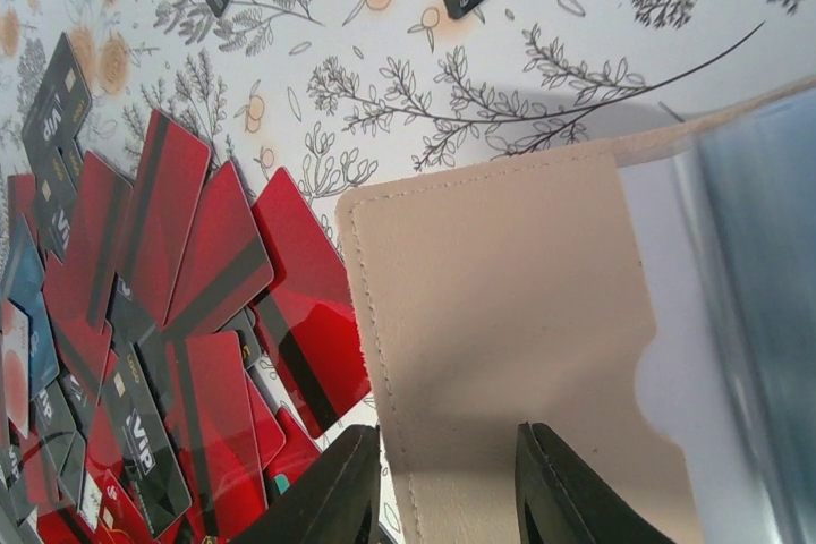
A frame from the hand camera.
What distance lies between the red VIP card @ (172, 167) and the tips of the gripper? Answer: 188 mm.
What distance lies between the black card @ (163, 499) and the tips of the gripper? Answer: 204 mm.
